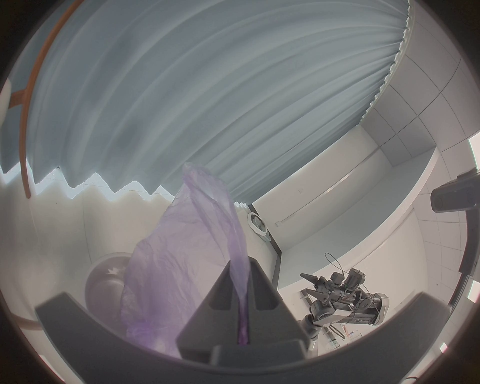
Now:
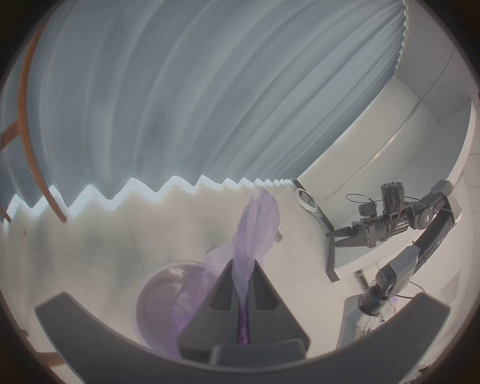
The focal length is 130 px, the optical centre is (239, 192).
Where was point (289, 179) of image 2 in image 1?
[245, 203]
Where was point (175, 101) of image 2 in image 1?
[150, 118]
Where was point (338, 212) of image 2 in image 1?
[286, 238]
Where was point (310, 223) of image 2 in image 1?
[257, 246]
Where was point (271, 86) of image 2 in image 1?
[235, 122]
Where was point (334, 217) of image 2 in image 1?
[282, 242]
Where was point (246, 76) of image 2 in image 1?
[215, 109]
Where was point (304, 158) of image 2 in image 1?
[259, 186]
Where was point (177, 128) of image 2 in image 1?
[146, 141]
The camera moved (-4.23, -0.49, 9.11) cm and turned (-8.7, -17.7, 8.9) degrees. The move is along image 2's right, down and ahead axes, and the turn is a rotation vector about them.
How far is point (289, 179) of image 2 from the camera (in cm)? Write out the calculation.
Same point in image 1: (245, 203)
Lens distortion: small
Corrected for the turn = (245, 203) rotated by (8.7, 17.7, -8.9) degrees = (287, 179)
Shift in x = 287 - 289 = -2 px, too small to triangulate
Estimated depth ≈ 185.2 cm
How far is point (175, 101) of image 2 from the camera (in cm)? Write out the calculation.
Same point in image 1: (150, 118)
Lens distortion: too large to triangulate
Estimated depth ≈ 30.9 cm
